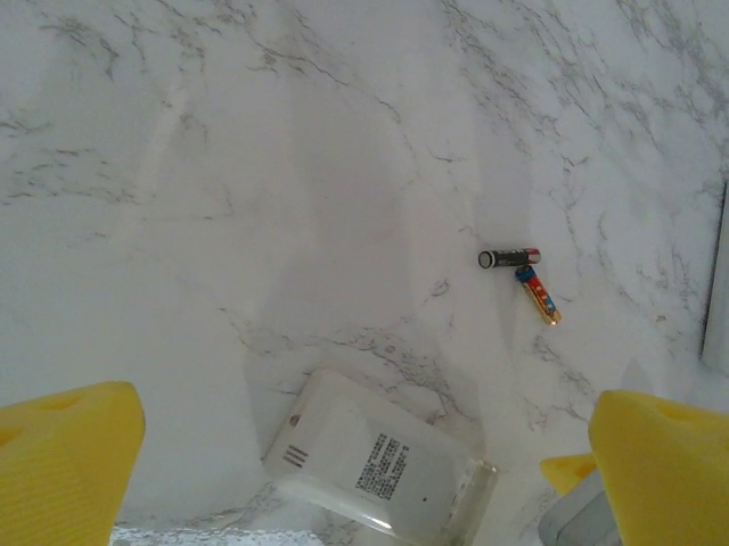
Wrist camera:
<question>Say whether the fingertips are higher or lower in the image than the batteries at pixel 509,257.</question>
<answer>In the image, the fingertips appear lower than the batteries at pixel 509,257.</answer>
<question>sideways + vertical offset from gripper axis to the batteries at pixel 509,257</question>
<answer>In gripper coordinates, pointing the fingers straight at the batteries at pixel 509,257 calls for a shift of 3.2 inches to the right and 1.8 inches down.</answer>
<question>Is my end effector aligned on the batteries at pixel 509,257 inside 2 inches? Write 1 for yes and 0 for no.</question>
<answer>0</answer>
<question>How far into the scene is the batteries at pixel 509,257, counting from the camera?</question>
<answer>The depth of the batteries at pixel 509,257 is 10.0 inches.</answer>
